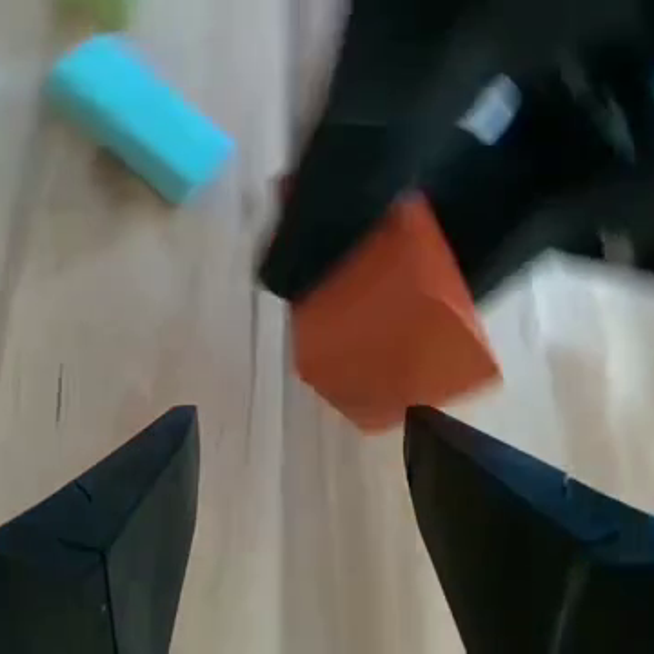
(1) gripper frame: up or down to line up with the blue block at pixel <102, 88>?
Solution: up
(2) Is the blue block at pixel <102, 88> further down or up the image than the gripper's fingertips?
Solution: up
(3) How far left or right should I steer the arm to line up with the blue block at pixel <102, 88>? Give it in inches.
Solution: 2.4 in to the left
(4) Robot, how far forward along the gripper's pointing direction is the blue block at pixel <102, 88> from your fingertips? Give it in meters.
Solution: 0.115 m
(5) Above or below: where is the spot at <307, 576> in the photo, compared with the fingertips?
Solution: below
